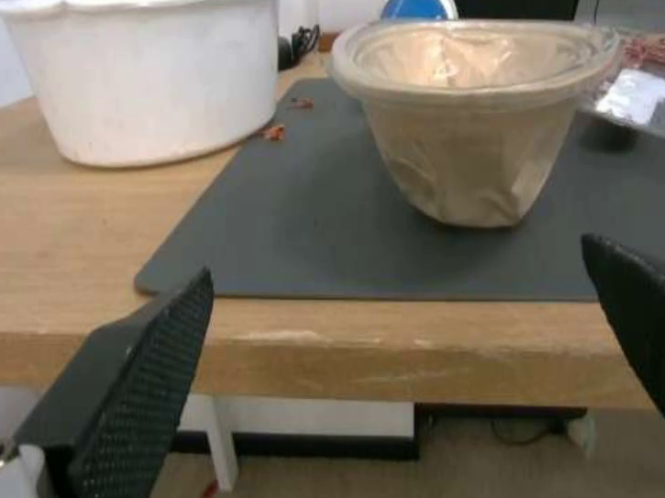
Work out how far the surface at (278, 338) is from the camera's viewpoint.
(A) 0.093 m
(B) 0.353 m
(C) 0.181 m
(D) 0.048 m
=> C
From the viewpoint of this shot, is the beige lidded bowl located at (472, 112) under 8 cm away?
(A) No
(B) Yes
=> A
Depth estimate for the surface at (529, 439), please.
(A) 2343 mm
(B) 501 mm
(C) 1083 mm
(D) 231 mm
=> C
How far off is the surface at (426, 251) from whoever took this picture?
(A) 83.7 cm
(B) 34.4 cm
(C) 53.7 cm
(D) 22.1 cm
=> D
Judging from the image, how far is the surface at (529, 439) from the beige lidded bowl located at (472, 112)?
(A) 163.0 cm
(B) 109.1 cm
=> B
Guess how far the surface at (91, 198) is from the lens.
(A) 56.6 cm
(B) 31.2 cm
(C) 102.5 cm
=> B
